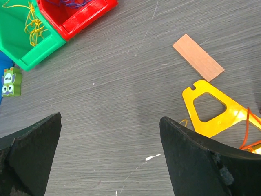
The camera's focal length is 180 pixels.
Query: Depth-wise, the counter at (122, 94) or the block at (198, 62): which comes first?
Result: block
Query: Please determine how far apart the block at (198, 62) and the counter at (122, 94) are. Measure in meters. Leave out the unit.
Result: 0.126
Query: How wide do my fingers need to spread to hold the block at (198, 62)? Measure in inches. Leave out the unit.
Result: 1.0
